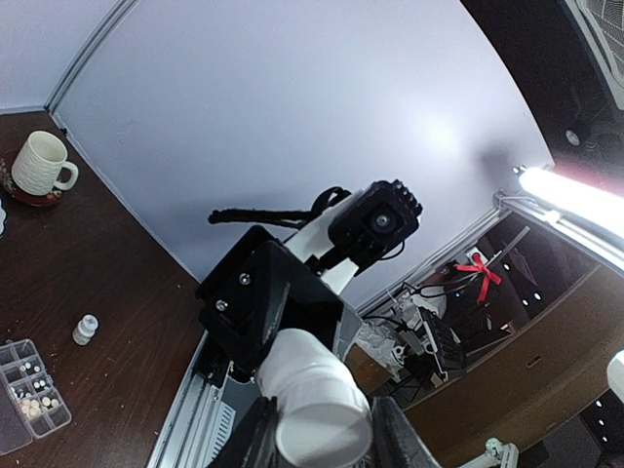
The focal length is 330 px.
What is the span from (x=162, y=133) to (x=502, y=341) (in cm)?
315.8

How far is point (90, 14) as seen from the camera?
0.507 m

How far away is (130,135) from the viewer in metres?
0.705

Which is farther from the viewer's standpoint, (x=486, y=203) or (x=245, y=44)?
(x=486, y=203)

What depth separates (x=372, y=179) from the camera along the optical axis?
0.753 meters

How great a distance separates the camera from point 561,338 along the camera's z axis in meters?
2.193

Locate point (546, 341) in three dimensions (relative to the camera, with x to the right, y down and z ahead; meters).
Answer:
(1.950, 0.845, 2.294)

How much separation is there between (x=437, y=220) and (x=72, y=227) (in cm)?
82.8

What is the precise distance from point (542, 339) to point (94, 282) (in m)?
3.075

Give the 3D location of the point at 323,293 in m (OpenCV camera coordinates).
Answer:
(0.001, 0.030, 0.196)

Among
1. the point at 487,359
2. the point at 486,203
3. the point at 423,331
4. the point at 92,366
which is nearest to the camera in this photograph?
the point at 92,366

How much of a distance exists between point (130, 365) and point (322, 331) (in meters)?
0.452

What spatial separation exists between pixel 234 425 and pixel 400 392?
3.386 m

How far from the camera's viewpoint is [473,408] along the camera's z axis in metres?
2.379

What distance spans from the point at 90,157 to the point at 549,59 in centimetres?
289.3

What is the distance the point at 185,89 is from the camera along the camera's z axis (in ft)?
2.201

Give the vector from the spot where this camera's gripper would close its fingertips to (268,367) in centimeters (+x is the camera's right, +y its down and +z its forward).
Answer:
(-2.1, -0.7, 2.3)

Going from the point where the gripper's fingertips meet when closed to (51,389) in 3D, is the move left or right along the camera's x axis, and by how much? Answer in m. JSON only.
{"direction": "left", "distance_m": 0.364}

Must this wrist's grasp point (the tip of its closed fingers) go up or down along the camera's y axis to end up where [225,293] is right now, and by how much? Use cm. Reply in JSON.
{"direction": "up", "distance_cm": 2.4}

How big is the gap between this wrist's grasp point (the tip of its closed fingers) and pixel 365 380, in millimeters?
963

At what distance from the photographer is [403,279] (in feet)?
2.768

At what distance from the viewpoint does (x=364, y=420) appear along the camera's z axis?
0.081m

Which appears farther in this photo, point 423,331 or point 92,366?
point 423,331

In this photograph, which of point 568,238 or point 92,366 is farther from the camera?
point 568,238

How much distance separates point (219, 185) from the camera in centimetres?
75.6

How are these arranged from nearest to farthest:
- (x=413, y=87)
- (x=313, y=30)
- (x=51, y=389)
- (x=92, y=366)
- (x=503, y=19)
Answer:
1. (x=51, y=389)
2. (x=92, y=366)
3. (x=313, y=30)
4. (x=413, y=87)
5. (x=503, y=19)

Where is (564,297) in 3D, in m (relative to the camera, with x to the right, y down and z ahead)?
(2.238, 0.496, 2.428)
